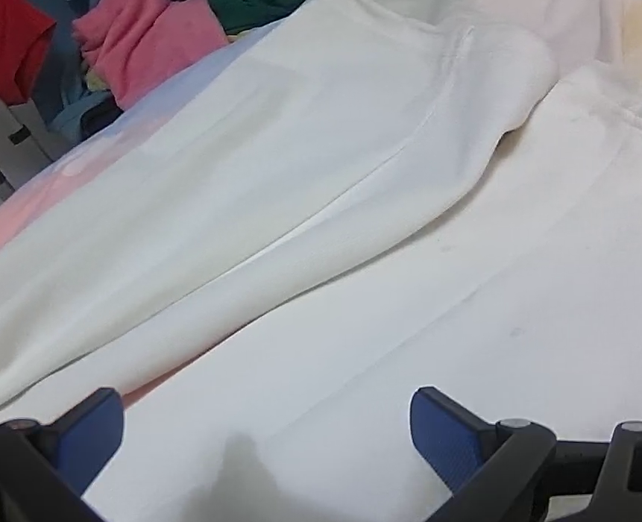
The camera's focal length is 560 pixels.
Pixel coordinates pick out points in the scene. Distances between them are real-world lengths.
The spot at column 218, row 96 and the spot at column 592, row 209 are 11.6 inches apart.
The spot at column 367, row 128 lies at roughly 12.4 inches from the camera.
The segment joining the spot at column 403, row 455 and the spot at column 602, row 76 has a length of 8.6 inches.
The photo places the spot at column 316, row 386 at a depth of 8.6 inches.
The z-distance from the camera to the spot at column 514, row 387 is 7.4 inches.
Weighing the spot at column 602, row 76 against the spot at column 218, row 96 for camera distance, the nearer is the spot at column 602, row 76.
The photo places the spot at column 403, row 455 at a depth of 7.3 inches.
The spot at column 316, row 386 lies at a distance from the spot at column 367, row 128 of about 6.3 inches.
